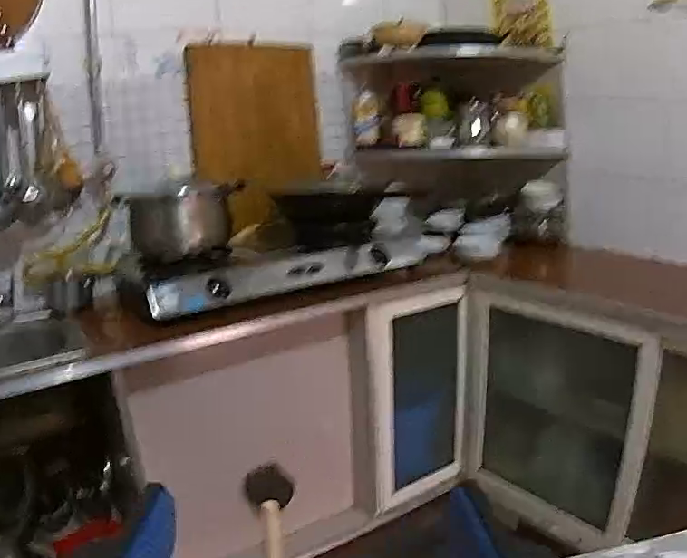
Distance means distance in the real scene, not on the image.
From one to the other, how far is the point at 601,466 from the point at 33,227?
155.0 centimetres

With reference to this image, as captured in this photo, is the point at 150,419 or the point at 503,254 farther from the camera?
the point at 503,254

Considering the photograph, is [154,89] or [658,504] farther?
[154,89]

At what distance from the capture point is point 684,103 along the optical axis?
135.9 cm

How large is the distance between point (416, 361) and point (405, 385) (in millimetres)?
66

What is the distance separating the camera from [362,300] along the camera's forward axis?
126.0 cm

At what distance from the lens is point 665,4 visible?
51.95 inches

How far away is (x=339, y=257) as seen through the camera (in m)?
1.302

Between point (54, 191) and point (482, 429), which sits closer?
point (54, 191)

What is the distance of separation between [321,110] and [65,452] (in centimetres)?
131.5

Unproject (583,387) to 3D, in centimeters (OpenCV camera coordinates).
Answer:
(57.1, 24.2, 122.0)

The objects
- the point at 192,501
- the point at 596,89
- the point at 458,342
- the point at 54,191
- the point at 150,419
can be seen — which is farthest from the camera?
the point at 596,89

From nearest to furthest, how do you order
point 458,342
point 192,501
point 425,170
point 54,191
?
point 192,501 < point 54,191 < point 458,342 < point 425,170

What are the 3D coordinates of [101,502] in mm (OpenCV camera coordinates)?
(-624, 569, 1265)

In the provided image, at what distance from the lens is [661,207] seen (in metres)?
1.497

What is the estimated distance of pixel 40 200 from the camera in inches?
49.78

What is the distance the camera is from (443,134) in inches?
68.89

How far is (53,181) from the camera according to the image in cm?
128.8

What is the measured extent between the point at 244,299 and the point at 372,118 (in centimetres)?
93.3

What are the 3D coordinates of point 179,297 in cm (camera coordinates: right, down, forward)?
(-32.6, 3.4, 107.8)

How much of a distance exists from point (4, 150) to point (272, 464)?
104.9 centimetres

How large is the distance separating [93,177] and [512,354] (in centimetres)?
119.1

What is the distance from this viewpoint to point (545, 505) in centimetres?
134.4
